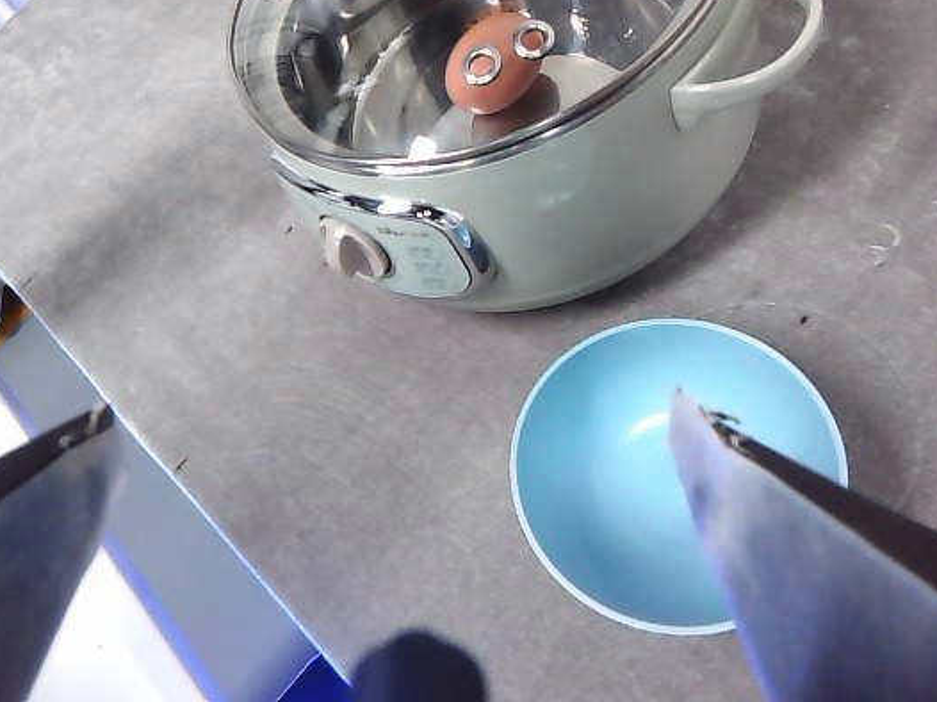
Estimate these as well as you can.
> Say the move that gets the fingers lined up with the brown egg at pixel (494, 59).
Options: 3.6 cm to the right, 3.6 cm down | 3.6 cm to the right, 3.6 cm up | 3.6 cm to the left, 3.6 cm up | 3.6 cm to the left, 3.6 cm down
3.6 cm to the right, 3.6 cm up
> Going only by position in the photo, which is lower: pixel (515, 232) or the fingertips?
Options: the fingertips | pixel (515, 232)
the fingertips
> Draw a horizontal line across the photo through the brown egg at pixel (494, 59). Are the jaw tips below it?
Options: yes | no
yes
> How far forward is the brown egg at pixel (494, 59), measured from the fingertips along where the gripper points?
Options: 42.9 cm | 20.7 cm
20.7 cm
